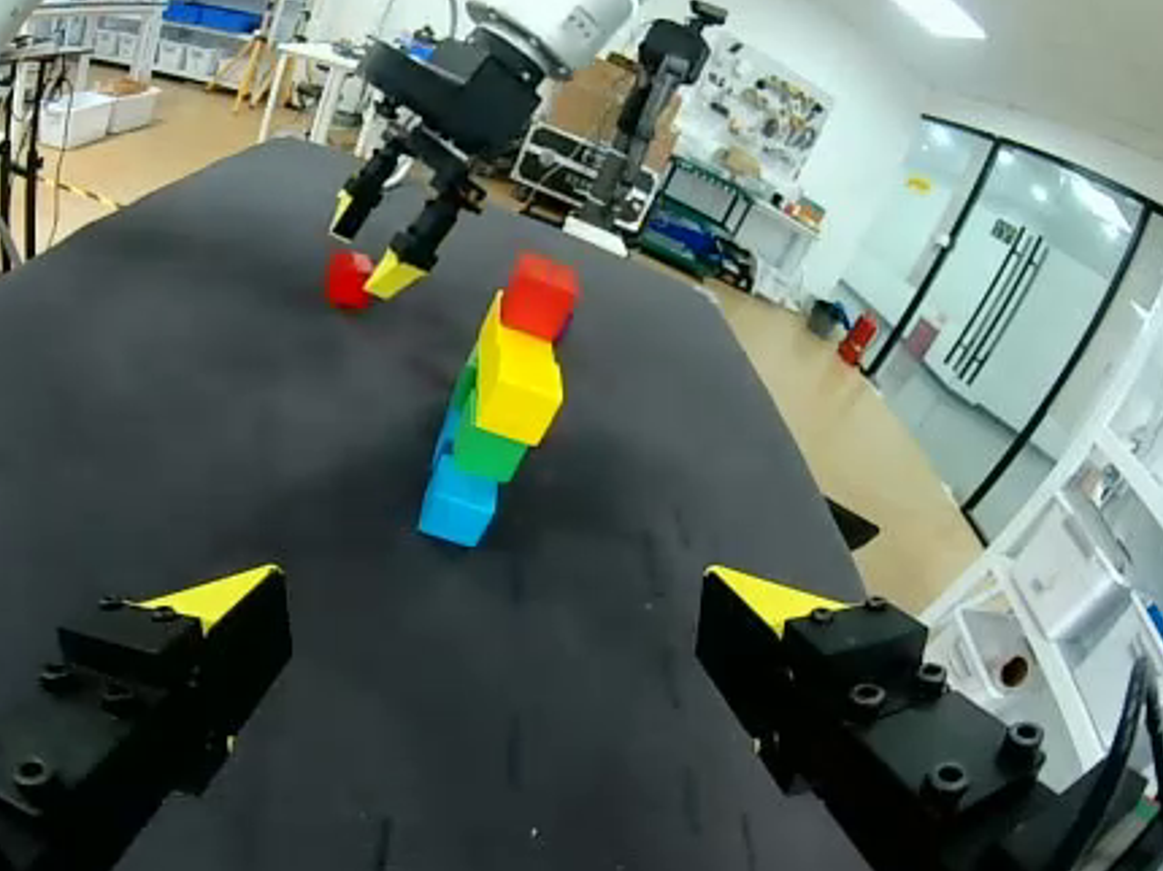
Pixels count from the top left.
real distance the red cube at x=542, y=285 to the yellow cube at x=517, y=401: 6.3 centimeters.
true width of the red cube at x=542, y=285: 3.5 centimeters.
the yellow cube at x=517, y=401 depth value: 25.0 centimeters.
